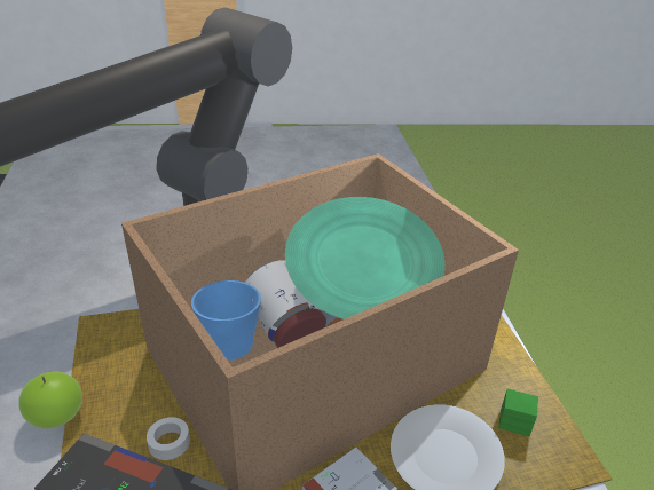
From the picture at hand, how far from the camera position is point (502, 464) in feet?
2.381

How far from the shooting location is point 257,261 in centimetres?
91.2

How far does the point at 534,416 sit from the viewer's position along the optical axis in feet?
2.474

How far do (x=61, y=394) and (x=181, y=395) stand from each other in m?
0.139

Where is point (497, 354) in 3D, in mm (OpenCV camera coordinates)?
(262, 168, 899)

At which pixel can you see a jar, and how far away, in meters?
(283, 305), 0.789 meters

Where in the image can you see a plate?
(361, 254)

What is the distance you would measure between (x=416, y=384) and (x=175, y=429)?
0.312 meters

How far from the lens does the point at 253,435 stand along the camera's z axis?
634mm

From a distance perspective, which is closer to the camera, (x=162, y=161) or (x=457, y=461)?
(x=457, y=461)

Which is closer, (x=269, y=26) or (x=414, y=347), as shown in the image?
(x=414, y=347)

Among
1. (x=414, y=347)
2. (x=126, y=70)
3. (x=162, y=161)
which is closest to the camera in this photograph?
(x=414, y=347)

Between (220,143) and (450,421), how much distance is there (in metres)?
0.528

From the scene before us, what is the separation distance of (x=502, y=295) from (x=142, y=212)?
2.390 ft

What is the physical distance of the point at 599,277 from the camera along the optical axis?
7.232ft

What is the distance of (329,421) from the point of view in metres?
0.704

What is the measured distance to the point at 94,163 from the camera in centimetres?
134.4

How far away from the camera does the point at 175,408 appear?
80.9 cm

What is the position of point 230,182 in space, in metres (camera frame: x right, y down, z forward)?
(-0.149, -0.097, 0.951)
